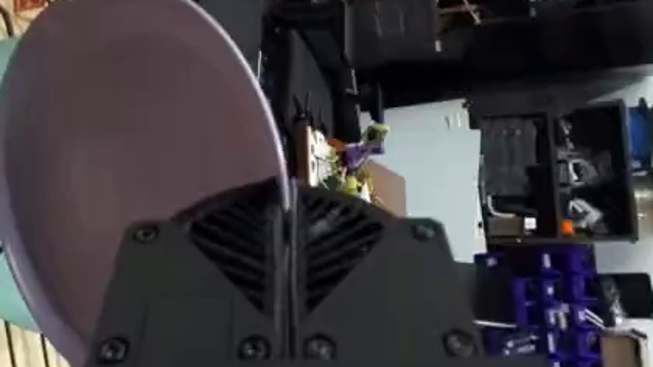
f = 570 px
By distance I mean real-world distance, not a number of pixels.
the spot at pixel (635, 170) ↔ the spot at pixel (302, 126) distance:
3.22 meters
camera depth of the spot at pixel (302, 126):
1.48 meters
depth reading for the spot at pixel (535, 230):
4.03 meters
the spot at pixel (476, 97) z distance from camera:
4.18 meters
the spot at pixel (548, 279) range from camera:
3.98 meters
